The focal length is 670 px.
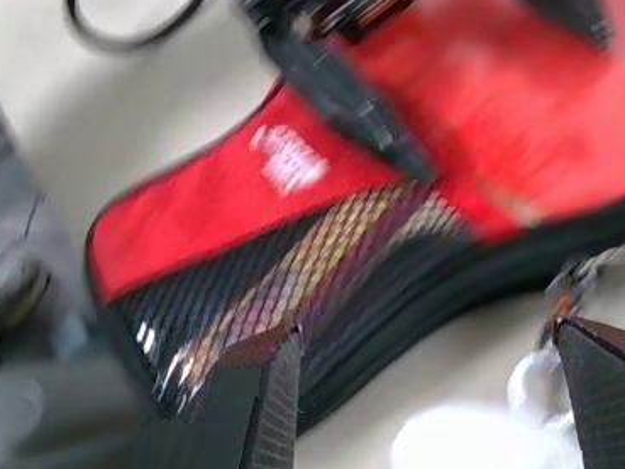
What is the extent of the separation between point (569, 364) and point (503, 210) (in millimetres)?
107

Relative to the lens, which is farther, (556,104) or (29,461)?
(29,461)

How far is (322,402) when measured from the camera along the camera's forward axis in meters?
0.189

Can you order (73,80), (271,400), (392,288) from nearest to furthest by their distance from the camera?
(271,400), (392,288), (73,80)

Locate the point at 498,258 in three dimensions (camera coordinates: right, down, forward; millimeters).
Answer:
(54, 7, 189)

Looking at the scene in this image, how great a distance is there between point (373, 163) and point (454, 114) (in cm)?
3.7

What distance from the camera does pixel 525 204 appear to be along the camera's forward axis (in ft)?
0.663

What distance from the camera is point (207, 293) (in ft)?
0.700

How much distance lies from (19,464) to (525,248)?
1.066 ft

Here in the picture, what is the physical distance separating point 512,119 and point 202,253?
11.1 cm

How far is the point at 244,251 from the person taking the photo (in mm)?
216

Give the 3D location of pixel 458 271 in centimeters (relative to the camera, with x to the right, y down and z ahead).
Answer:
(4.2, 1.1, 19.1)

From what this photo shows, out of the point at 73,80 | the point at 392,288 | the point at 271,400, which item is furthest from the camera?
the point at 73,80

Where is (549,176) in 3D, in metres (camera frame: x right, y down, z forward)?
(0.074, -0.018, 0.205)

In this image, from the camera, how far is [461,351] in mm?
200

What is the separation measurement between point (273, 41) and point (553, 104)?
93mm

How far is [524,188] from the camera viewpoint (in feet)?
0.676

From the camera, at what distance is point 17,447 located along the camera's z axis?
0.382 meters

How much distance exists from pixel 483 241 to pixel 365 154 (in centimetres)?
4.9

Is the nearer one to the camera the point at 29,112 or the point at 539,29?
the point at 539,29

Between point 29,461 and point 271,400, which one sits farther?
point 29,461

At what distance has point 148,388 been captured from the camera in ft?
0.665

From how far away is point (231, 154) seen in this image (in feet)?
0.791
